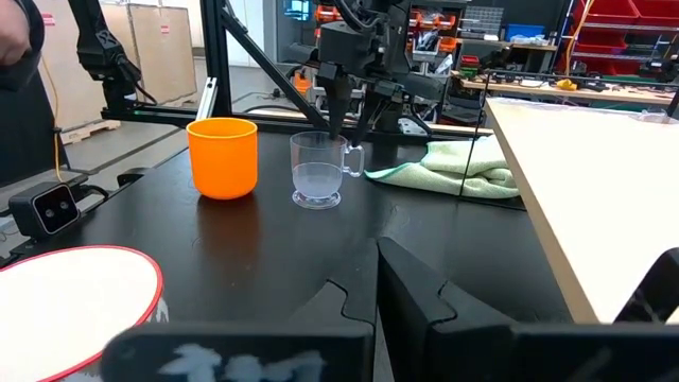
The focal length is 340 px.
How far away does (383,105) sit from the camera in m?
0.41

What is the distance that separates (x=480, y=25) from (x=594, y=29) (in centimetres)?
114.6

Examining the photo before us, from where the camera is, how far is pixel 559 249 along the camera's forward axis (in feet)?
0.47

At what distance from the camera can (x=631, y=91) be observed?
2.21 metres

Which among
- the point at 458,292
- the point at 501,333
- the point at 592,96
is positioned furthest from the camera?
the point at 592,96

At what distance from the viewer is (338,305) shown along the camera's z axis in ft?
0.20

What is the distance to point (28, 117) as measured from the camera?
2.15 m

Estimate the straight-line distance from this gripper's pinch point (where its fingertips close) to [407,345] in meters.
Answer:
0.04

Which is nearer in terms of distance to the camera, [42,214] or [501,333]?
[501,333]

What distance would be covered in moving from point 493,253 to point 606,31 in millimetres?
4365

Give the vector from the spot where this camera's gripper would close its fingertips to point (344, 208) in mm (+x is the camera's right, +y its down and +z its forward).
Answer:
(-8, 2, 346)

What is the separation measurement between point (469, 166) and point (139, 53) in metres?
3.70

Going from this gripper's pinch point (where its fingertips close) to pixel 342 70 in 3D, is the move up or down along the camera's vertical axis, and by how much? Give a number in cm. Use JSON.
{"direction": "up", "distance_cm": 15.3}

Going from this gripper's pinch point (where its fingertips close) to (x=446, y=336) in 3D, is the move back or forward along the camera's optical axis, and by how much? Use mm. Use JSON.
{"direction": "back", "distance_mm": 57}

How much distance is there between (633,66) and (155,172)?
15.273 feet

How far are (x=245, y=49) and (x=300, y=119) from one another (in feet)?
0.59

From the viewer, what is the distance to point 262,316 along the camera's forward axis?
282mm

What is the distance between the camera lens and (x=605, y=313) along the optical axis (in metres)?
0.11

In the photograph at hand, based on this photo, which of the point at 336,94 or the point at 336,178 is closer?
the point at 336,94

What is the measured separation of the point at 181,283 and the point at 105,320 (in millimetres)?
176

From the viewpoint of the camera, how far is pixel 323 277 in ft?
1.08

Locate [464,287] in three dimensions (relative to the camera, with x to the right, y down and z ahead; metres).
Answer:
(0.118, 0.091, 0.331)

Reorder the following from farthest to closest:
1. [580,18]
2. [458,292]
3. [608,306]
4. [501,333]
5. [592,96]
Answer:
[580,18], [592,96], [608,306], [458,292], [501,333]

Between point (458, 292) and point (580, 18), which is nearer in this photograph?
point (458, 292)

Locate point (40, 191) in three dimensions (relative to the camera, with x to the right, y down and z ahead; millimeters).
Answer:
(-307, -1, 345)

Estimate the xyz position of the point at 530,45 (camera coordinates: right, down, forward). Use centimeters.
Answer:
(190.9, -149.5, 343.7)

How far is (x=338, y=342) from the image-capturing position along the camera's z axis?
0.112ft
